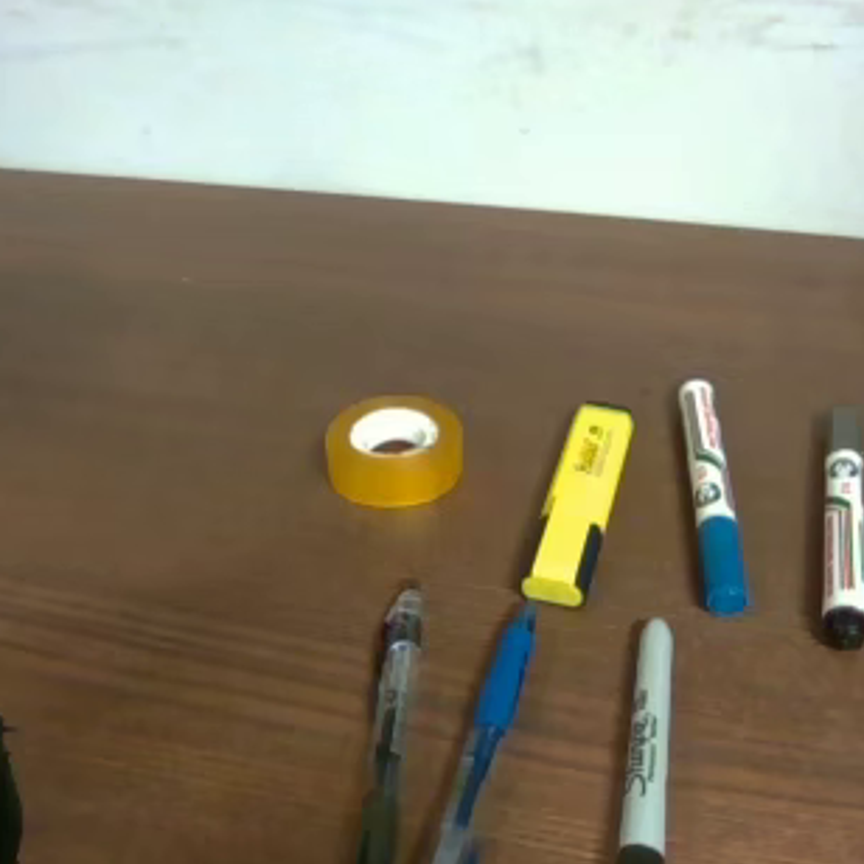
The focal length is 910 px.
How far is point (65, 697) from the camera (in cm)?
29.0
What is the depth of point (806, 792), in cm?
26.8
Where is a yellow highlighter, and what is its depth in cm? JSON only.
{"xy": [590, 469], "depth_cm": 36.8}
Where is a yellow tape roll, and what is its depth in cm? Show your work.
Pixel: (396, 433)
Edges: (326, 451), (461, 451)
Apparent size = 461 - 326 = 135 px
Real size: about 5.5 cm
Depth = focal length * real size / apparent size = 910 * 5.5 / 135 = 37.1 cm
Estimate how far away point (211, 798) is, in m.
0.263
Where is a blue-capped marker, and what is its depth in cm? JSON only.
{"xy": [713, 503], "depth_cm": 34.9}
